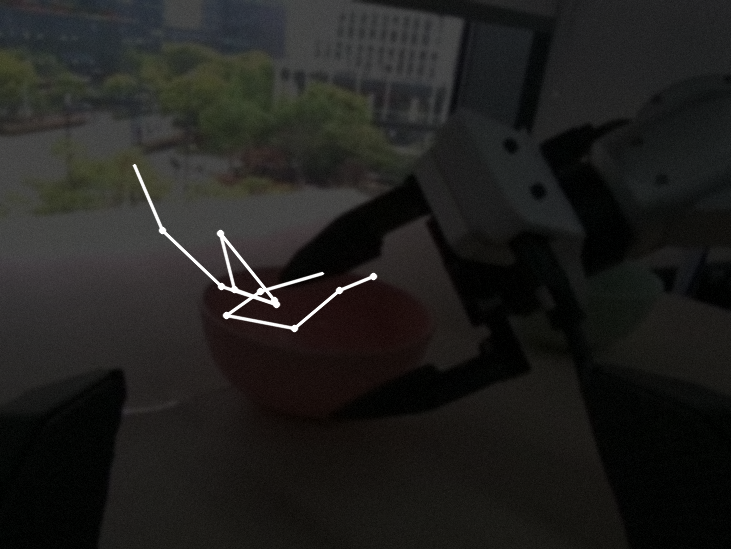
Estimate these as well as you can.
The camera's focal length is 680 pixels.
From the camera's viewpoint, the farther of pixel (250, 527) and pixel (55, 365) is pixel (55, 365).
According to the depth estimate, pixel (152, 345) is 0.43 meters from the camera.
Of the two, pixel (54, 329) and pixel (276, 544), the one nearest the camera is pixel (276, 544).
